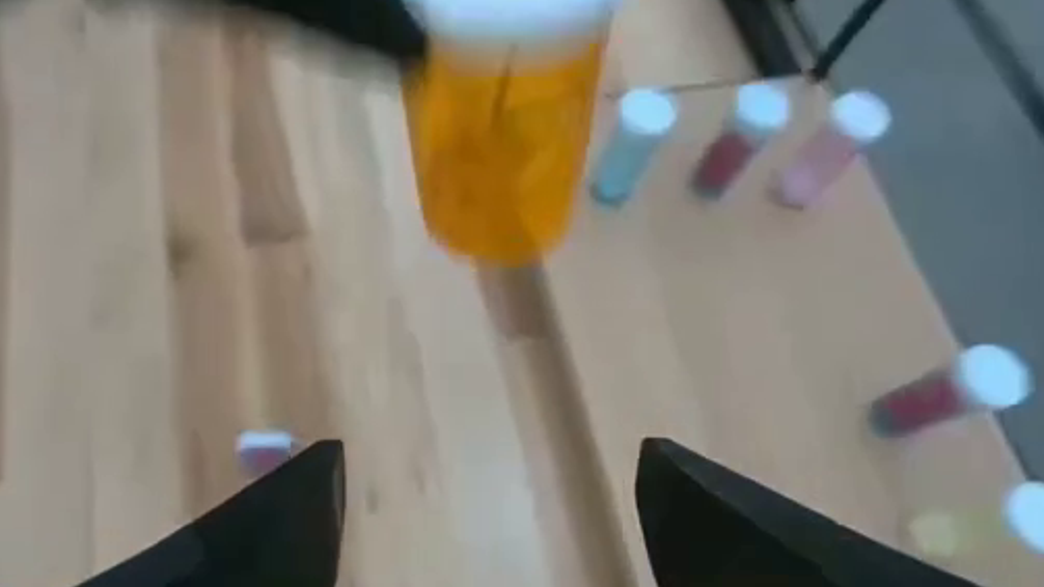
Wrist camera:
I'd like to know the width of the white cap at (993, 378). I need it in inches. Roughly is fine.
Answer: Roughly 1 inch.
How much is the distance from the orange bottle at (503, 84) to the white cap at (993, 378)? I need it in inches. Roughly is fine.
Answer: Roughly 11 inches.
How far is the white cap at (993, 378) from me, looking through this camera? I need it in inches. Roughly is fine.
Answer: Roughly 11 inches.
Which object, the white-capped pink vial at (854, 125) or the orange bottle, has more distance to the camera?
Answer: The white-capped pink vial.
